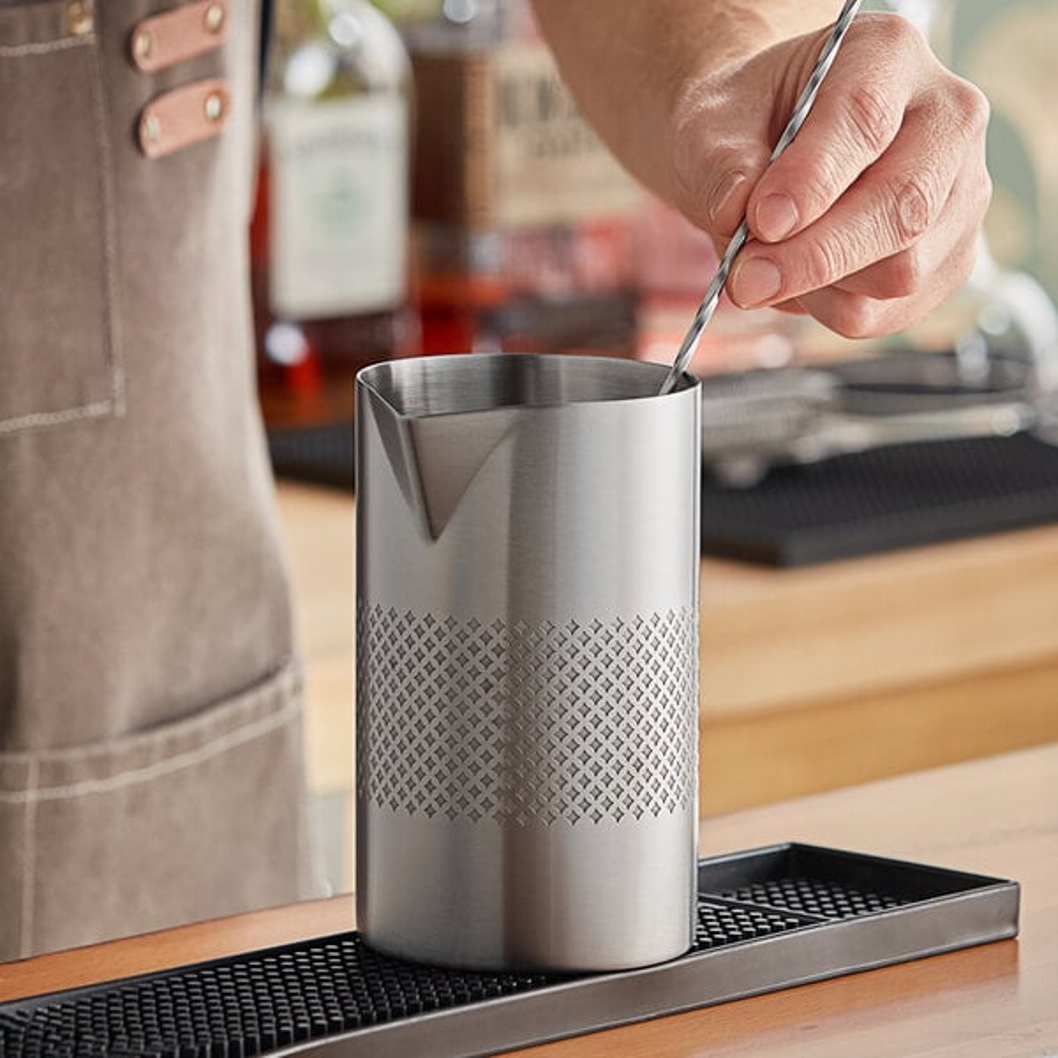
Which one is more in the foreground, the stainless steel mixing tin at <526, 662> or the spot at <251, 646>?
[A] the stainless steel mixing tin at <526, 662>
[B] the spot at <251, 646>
[A]
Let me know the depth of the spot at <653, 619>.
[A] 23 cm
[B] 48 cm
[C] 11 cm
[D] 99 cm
[D]
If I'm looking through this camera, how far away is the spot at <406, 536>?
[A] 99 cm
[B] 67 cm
[A]
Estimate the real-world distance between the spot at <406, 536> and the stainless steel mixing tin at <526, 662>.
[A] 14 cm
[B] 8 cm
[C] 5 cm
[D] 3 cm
[C]
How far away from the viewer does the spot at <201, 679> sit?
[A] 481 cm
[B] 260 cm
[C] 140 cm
[C]
